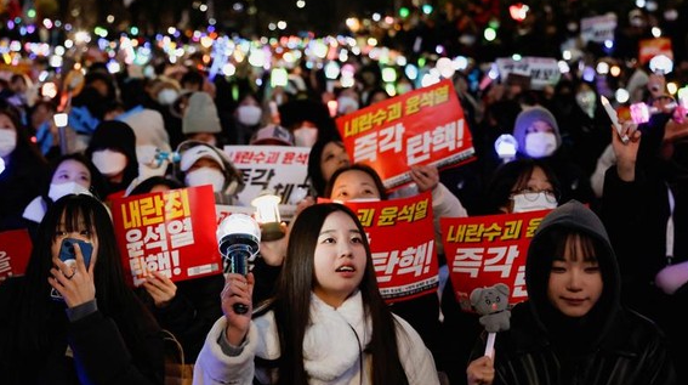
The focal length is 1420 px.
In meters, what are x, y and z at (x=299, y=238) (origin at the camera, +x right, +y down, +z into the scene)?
(-0.16, 0.16, 5.08)

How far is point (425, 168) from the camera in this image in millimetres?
8389

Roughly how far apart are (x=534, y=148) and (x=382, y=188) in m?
2.57

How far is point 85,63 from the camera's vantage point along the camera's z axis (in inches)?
960

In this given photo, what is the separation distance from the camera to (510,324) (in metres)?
4.93

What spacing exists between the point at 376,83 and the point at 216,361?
18.0 metres

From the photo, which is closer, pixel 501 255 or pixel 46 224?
pixel 46 224

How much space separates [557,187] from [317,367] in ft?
9.59

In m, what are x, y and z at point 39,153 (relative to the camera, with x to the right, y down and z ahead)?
(-2.30, -0.29, 10.69)

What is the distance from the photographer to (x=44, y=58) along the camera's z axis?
3061cm

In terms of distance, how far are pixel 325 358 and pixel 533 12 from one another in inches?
961

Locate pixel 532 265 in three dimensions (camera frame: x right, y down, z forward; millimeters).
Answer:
(642, 248, 4876)

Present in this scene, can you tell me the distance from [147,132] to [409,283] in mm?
6342

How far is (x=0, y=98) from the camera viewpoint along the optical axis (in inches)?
587

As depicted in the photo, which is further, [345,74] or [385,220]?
[345,74]

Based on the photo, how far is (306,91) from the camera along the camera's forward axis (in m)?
19.4

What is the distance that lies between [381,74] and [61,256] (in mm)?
18296

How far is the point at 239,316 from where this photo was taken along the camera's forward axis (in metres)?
4.49

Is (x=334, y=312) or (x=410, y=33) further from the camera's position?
(x=410, y=33)

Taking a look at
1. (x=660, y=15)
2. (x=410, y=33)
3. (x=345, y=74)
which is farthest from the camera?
(x=410, y=33)

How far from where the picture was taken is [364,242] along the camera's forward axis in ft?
16.8

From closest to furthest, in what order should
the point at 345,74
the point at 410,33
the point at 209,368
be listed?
1. the point at 209,368
2. the point at 345,74
3. the point at 410,33

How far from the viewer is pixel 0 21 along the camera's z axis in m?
65.8
